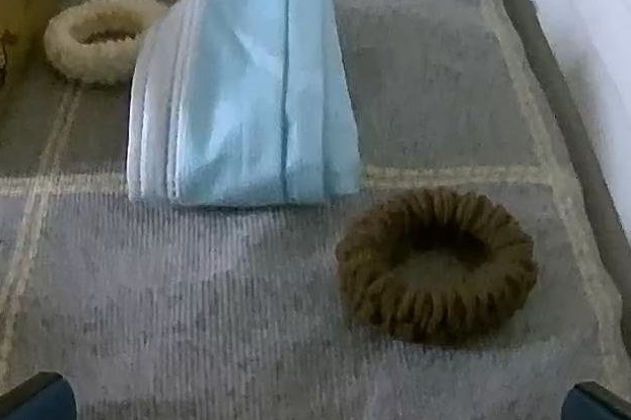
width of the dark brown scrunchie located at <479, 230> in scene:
4.7 cm
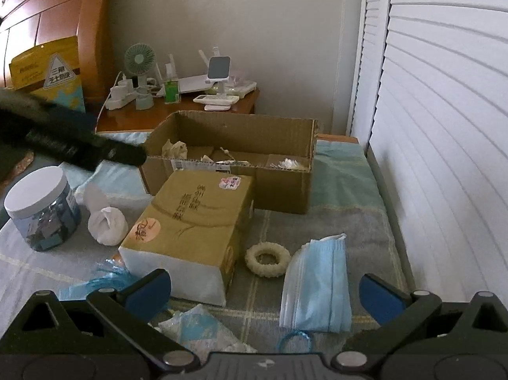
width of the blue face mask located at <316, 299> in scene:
5.4 cm
